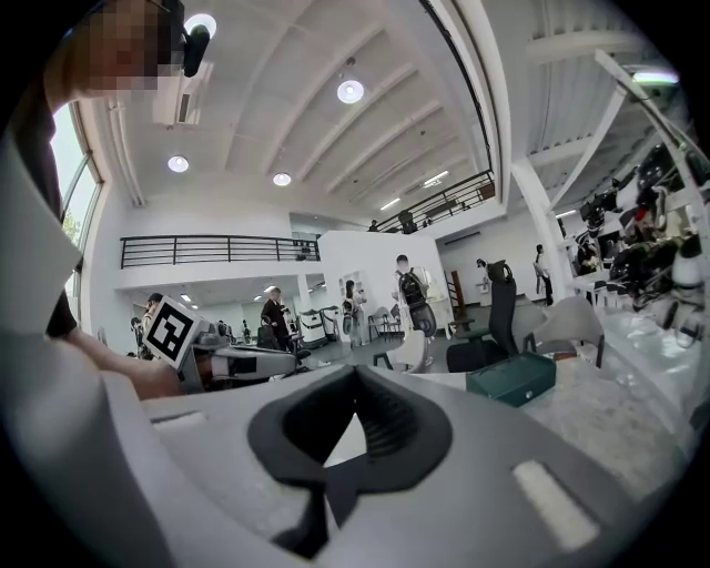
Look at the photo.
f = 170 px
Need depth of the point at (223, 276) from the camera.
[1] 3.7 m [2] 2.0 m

1

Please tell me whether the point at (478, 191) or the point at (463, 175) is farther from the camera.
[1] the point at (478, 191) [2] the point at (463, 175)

2

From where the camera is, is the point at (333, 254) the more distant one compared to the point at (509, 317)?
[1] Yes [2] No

1

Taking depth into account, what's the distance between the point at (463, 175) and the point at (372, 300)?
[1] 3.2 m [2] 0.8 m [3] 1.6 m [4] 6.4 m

4

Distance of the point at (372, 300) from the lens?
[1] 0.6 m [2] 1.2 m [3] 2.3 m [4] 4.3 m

4

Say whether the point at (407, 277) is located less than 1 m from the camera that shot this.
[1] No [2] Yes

1

